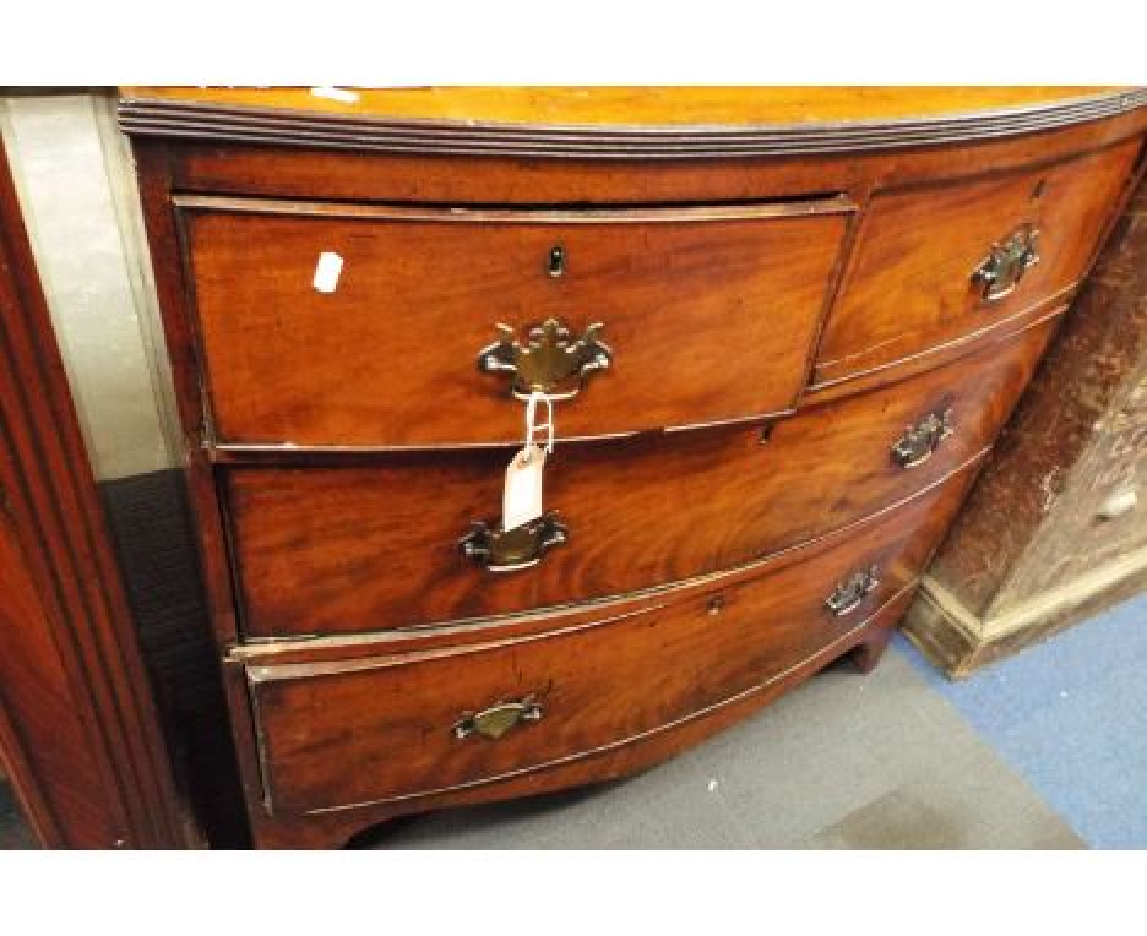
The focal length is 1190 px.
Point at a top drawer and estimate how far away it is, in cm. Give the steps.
Position in the image: (481, 278)
Edge pixels: (202, 327), (824, 302)
Size in the image = sqrt((824 - 202)^2 + (327 - 302)^2) = 623 px
True size: about 41.5 cm
Depth = focal length * true size / size in the image = 1190 * 41.5 / 623 = 79.3 cm
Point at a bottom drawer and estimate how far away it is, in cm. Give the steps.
Position in the image: (572, 675)
Edge pixels: (263, 768), (944, 528)
Size in the image = sqrt((944 - 263)^2 + (768 - 528)^2) = 722 px
True size: about 68.0 cm
Depth = focal length * true size / size in the image = 1190 * 68.0 / 722 = 112.1 cm
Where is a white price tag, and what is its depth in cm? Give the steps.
Position in the image: (523, 488)
Edge pixels: (513, 528), (533, 444)
Size in the image = sqrt((533 - 513)^2 + (528 - 444)^2) = 86 px
True size: about 6.4 cm
Depth = focal length * true size / size in the image = 1190 * 6.4 / 86 = 88.6 cm
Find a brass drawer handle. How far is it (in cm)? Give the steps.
Position in the image: (547, 358)
Edge pixels: (479, 361), (611, 356)
Size in the image = sqrt((611 - 479)^2 + (361 - 356)^2) = 132 px
True size: about 9.1 cm
Depth = focal length * true size / size in the image = 1190 * 9.1 / 132 = 82.0 cm
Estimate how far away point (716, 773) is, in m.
1.49
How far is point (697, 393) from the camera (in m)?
0.90
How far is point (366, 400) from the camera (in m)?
0.80
